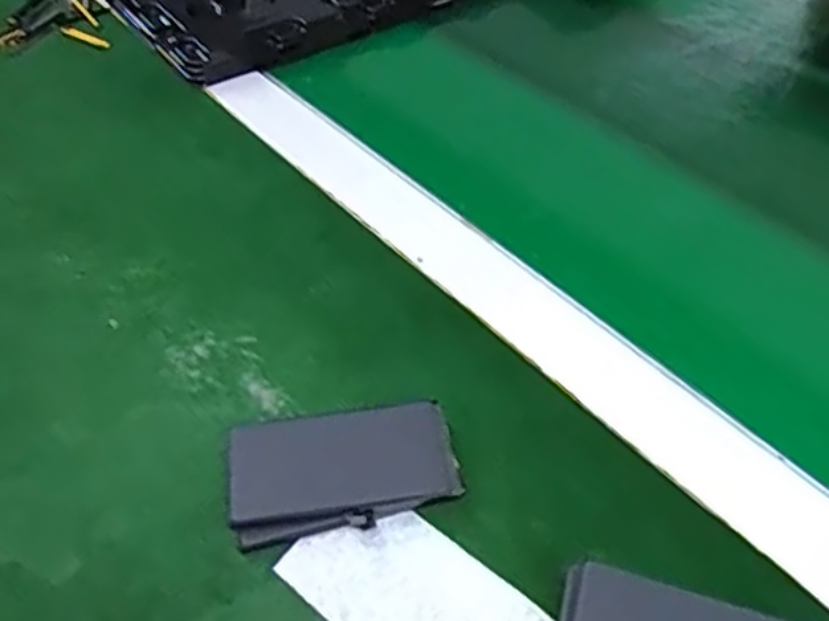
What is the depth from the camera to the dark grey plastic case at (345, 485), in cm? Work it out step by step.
Edges: (228, 491), (453, 446)
True size across the view ≈ 9.1 cm
Size in the image = √((453 − 228)² + (491 − 446)²) = 229 px
Focal length ≈ 850 px
Distance = focal length × true size ÷ size in the image = 850 × 9.1 ÷ 229 = 33.8 cm
